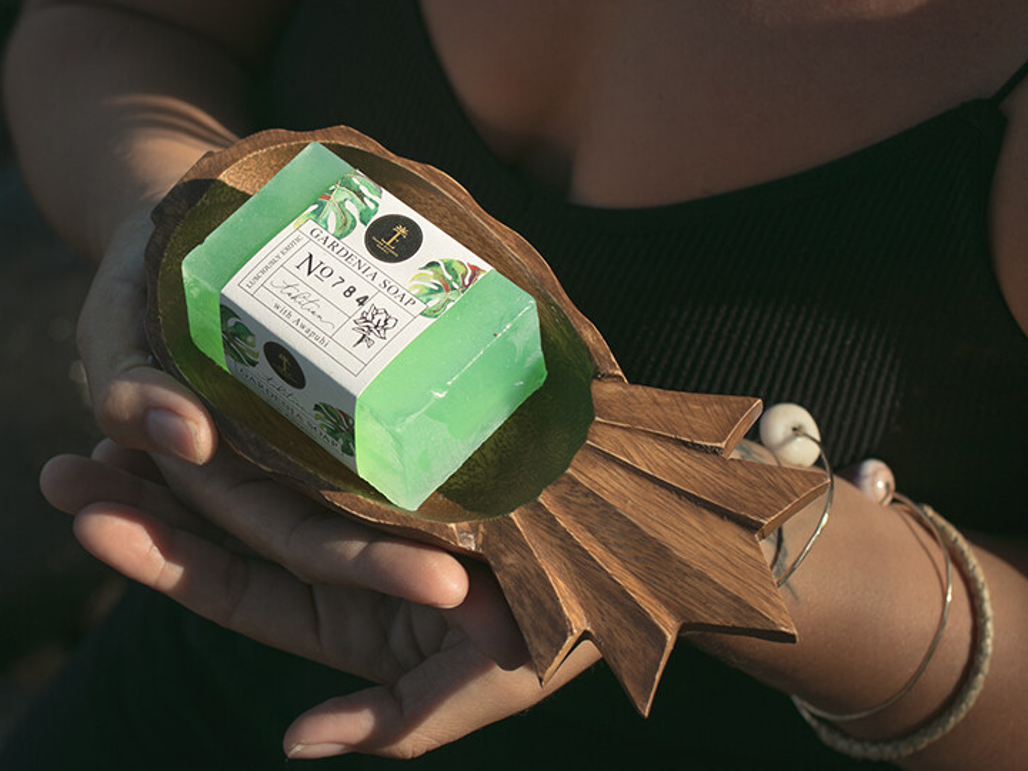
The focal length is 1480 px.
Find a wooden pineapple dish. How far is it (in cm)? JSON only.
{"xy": [551, 476], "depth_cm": 36.7}
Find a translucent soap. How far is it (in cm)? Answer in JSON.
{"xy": [363, 324], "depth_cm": 36.1}
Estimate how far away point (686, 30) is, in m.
0.397
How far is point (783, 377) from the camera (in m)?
0.402
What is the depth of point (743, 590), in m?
0.338
